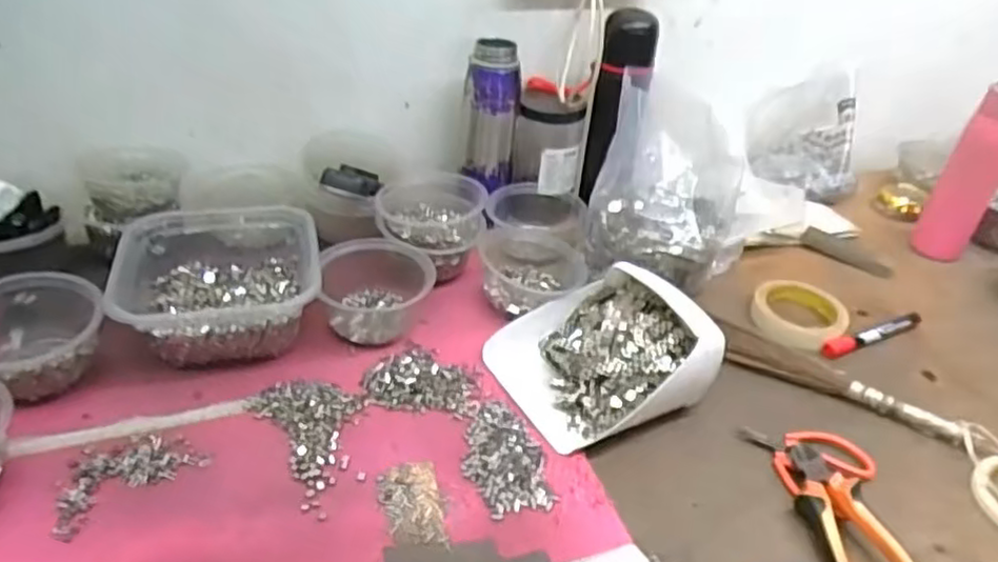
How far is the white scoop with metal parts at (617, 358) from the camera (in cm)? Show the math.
Opposite edges: (519, 408), (701, 307)
Physical size across the view: about 18.7 cm
Size in pixels = sqrt((701 - 519)^2 + (408 - 307)^2) = 208 px
Focal length: about 720 px
Distance = focal length * physical size / size in pixels = 720 * 18.7 / 208 = 64.7 cm
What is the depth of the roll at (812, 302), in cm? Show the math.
Opposite edges: (750, 300), (848, 328)
Physical size across the view: about 11.1 cm
Size in pixels = sqrt((848 - 750)^2 + (328 - 300)^2) = 102 px
Distance = focal length * physical size / size in pixels = 720 * 11.1 / 102 = 78.4 cm
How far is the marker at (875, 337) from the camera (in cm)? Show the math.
Opposite edges: (821, 353), (920, 316)
Physical size across the view: about 11.4 cm
Size in pixels = sqrt((920 - 821)^2 + (353 - 316)^2) = 106 px
Distance = focal length * physical size / size in pixels = 720 * 11.4 / 106 = 77.4 cm
